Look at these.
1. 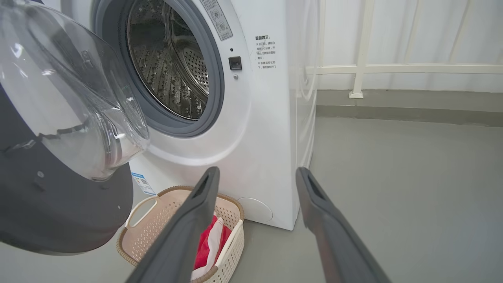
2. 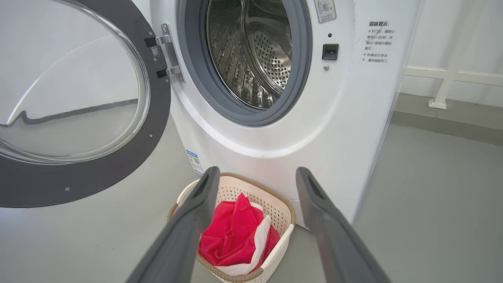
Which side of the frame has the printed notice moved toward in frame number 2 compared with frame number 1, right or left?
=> Right
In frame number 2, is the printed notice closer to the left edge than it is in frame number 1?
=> No
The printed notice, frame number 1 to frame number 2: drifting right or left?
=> Right
